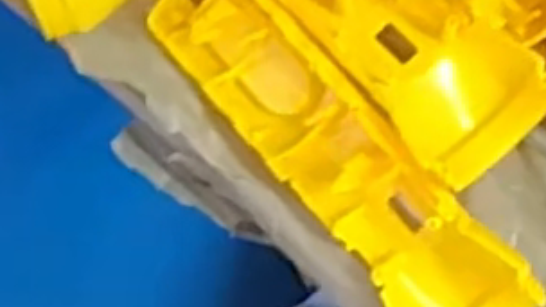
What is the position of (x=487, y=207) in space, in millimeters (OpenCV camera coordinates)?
(75, 19, 408)

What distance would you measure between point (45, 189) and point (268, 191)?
0.953 m

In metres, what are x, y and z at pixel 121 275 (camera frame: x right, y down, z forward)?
(-0.179, 0.144, 1.367)

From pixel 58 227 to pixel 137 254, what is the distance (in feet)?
0.326

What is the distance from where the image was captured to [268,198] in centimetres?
41.0

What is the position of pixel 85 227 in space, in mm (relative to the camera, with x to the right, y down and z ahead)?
(-219, 86, 1349)

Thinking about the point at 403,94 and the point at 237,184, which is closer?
the point at 403,94

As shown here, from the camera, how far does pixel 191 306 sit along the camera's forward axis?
4.532 feet

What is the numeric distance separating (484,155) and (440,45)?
0.131 feet

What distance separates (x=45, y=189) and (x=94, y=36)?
936mm

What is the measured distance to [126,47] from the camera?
417mm

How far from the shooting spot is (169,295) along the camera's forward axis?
1378mm

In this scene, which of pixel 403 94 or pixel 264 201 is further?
pixel 264 201

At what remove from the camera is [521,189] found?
0.411 metres

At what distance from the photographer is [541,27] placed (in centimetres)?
41.5

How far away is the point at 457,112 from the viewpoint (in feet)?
1.249

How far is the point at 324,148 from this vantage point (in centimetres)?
39.7

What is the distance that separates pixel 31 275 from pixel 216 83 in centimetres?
97.8

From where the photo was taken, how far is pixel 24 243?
1.323 metres

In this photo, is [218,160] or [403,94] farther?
[218,160]

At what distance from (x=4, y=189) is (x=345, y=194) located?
0.967 meters
